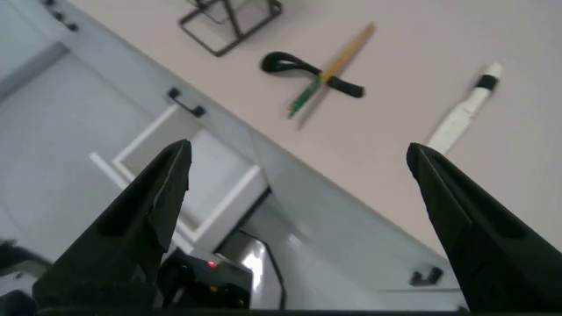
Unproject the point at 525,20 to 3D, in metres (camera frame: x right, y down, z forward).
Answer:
(0.405, -0.227, 0.472)

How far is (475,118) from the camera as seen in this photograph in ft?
1.285

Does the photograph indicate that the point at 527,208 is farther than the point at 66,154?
No

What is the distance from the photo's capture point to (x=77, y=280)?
0.060 metres

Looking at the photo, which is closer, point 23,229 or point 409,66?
point 409,66

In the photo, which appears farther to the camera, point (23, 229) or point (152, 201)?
point (23, 229)

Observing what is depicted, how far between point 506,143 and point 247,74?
0.372 meters

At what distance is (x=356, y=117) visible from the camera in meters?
0.401

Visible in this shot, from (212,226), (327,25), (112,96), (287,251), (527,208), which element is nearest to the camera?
(527,208)

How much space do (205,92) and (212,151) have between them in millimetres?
412

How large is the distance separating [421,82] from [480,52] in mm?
120

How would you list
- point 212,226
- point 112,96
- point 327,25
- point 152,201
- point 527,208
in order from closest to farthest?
point 152,201 → point 527,208 → point 327,25 → point 212,226 → point 112,96

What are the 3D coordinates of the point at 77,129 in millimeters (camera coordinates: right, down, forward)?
(-978, -136, 1371)

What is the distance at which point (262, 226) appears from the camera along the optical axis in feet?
3.562

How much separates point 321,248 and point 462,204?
3.260ft

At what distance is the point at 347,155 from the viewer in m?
0.376

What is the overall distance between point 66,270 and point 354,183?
32.9 cm

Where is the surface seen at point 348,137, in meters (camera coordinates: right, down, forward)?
(0.091, -0.027, 0.388)

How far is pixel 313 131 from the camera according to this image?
39.4 centimetres

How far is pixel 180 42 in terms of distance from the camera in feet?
1.587

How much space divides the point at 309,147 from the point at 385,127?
108 millimetres

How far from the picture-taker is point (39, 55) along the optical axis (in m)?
1.455

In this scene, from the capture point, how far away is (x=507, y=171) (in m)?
0.358
